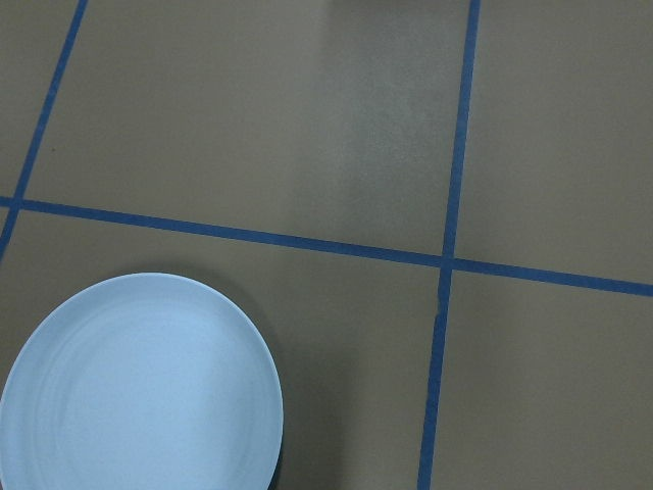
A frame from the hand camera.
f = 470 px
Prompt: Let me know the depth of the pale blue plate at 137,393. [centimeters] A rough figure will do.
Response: about 40 cm

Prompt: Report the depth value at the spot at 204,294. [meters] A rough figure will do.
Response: about 0.39 m

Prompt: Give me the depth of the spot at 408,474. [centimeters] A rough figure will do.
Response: about 37 cm

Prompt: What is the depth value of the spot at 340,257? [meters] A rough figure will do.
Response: about 0.42 m

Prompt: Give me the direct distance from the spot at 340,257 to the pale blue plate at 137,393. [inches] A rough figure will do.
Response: about 8 in

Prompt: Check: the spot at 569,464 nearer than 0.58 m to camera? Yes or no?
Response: yes

